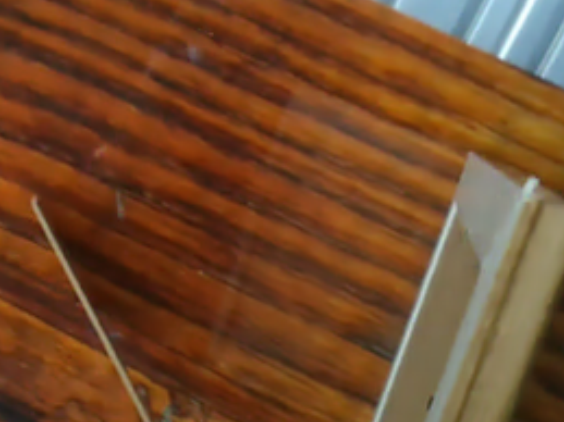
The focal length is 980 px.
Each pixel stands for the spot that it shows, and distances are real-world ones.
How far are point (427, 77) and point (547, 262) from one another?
0.26 metres

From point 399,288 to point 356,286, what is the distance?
0.073 ft

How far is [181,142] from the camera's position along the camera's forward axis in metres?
0.49

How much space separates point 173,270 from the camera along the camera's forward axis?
503 millimetres

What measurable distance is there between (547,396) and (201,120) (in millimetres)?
231

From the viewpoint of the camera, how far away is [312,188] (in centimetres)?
50.3

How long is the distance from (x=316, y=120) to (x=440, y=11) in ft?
0.26

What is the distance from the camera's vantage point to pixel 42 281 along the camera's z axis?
49.8cm

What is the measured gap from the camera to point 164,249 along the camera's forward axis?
1.644 ft

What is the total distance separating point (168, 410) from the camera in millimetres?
516

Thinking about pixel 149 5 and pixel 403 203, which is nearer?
pixel 149 5

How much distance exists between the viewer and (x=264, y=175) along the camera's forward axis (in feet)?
1.64

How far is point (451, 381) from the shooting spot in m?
0.26

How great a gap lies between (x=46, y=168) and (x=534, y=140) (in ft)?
0.80

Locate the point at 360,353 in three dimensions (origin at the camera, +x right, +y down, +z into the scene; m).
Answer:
(0.041, 0.075, 0.521)

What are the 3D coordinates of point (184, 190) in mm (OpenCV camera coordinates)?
(-49, -11, 496)

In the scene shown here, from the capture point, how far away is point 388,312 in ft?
1.70

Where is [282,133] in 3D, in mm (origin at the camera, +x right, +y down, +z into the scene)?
(0, -39, 496)

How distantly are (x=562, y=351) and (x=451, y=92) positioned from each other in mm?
147
